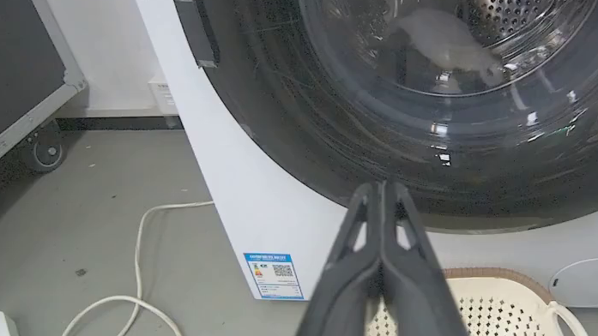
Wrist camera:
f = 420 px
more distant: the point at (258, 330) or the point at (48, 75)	the point at (48, 75)
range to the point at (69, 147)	131.0 cm
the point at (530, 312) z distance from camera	47.3 cm
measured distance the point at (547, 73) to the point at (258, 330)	55.8 cm
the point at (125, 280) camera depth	83.7 cm
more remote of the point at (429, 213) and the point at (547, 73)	the point at (429, 213)
